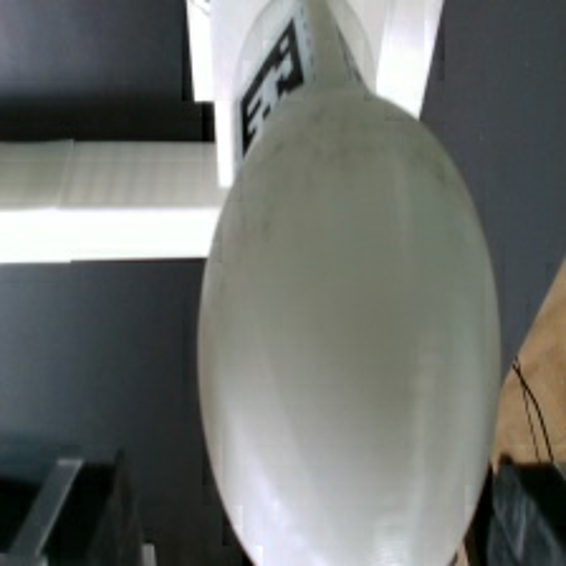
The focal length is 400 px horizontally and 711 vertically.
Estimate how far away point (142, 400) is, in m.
0.313
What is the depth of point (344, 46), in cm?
11.0
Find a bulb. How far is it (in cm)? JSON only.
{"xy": [342, 329], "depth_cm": 6.2}
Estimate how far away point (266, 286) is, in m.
0.065
